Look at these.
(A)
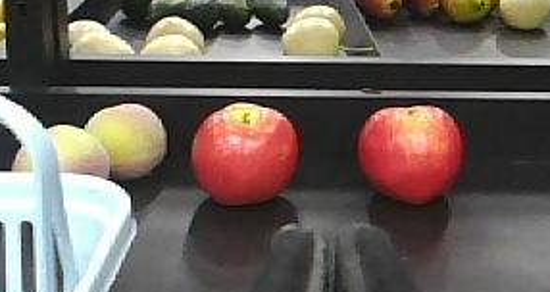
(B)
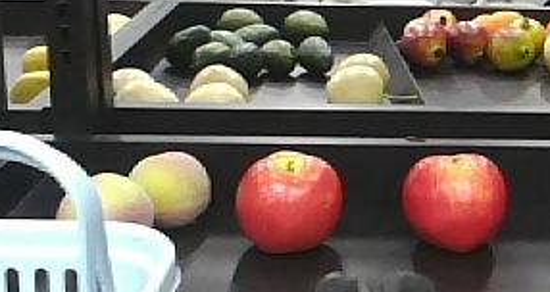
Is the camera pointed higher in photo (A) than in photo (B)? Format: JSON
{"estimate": "no"}
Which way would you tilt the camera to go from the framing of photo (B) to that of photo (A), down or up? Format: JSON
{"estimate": "down"}
